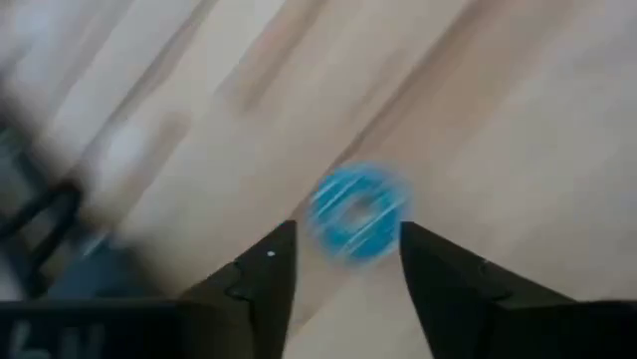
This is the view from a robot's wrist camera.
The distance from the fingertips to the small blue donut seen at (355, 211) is 48 mm.
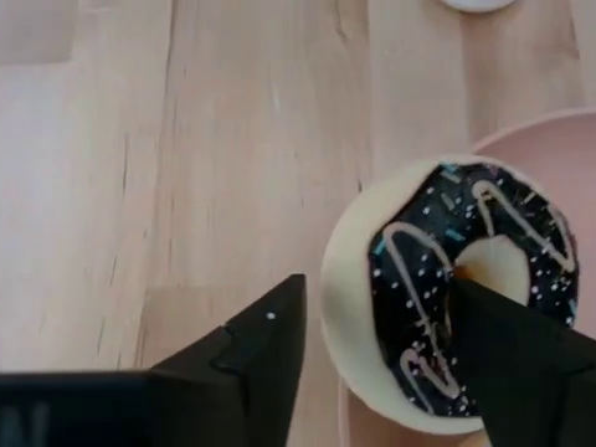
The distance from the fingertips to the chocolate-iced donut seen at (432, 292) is 16 mm.
